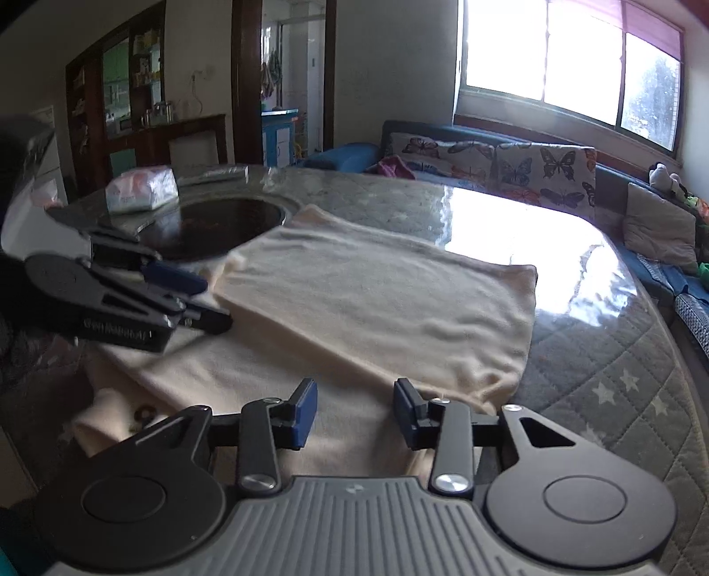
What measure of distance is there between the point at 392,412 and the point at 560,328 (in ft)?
0.599

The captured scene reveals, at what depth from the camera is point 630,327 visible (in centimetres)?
24.8

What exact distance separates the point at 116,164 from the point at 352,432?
4313 millimetres

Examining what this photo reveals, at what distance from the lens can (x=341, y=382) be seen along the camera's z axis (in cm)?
18.2

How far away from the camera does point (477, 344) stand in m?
0.220

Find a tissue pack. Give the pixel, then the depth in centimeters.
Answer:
(142, 190), 44.9 centimeters

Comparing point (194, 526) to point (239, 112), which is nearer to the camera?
point (194, 526)

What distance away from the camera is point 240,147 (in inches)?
90.88

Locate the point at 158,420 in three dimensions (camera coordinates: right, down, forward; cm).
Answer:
(-10.5, 6.1, 14.6)

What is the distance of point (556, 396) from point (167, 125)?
244.6cm

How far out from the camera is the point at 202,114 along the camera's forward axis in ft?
7.116

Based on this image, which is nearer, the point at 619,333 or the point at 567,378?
the point at 567,378

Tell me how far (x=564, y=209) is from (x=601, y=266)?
145.4 cm

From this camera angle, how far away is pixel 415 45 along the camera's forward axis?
4.938 feet

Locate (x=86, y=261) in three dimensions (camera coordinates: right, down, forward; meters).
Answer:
(-0.148, -0.025, 0.136)

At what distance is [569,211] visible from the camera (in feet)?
4.813

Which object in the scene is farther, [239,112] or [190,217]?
[239,112]

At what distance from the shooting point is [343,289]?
10.77 inches
